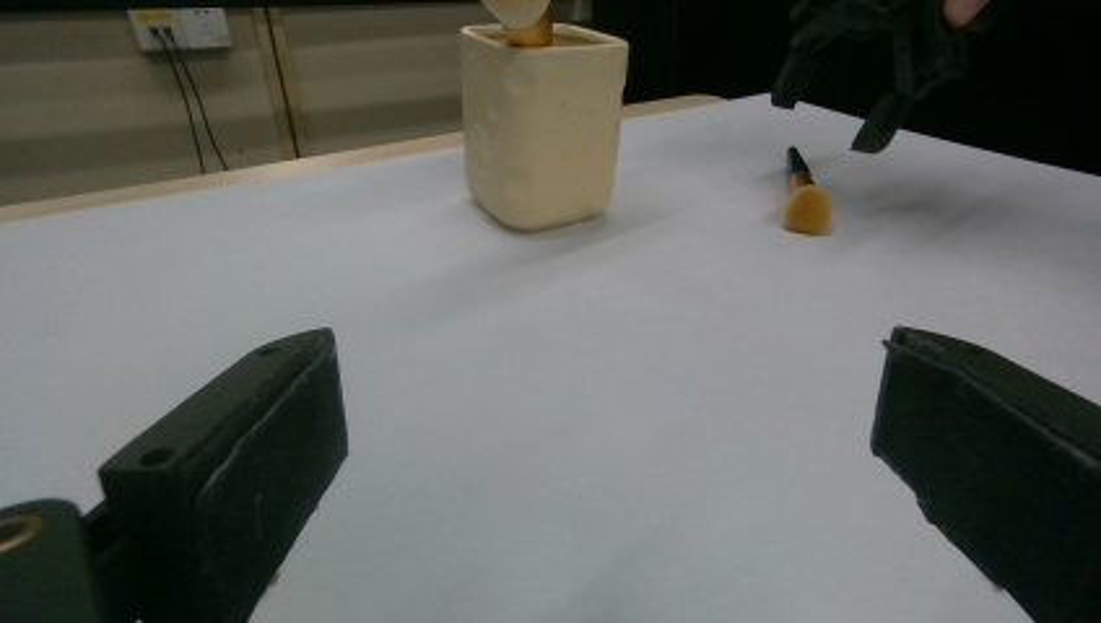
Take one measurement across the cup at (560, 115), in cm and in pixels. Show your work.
Physical size ≈ 9.6 cm
Endpoints: (463, 115), (619, 115)
Size in pixels = 619 - 463 = 156 px
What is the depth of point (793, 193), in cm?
40.9
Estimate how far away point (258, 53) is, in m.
1.27
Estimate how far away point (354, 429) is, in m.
0.22
